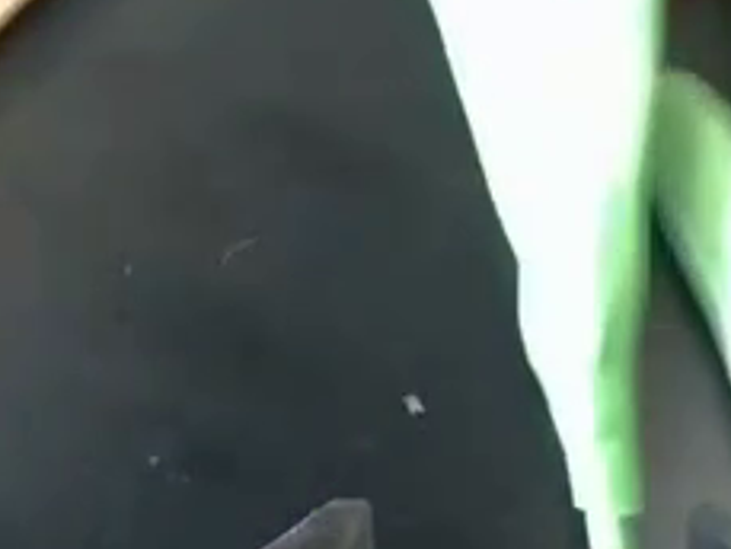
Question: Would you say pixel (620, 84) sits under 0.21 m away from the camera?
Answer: Yes

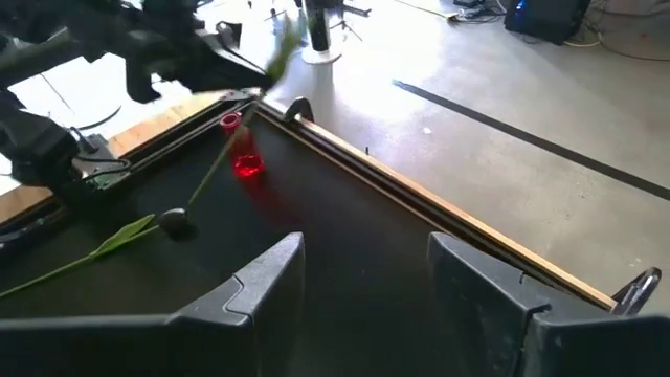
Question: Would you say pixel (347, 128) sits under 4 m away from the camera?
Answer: Yes

